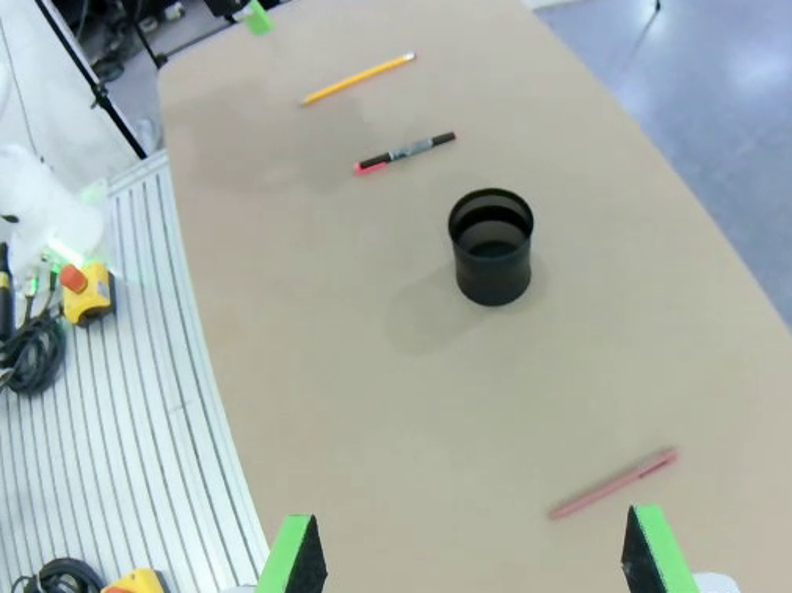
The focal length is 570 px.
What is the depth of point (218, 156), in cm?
72.1
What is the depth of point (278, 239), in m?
0.660
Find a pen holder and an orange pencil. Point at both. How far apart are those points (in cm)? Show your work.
Pen holder: at (490, 226), depth: about 59.5 cm
Orange pencil: at (664, 457), depth: about 52.8 cm
Offset in the image plane: about 29.0 cm
Depth offset = 59.5 - 52.8 = 6.7 cm
Total distance = sqrt(offset in the image plane^2 + depth offset^2) = sqrt(29.0^2 + 6.7^2) = 29.8 cm
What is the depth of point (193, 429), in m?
0.725
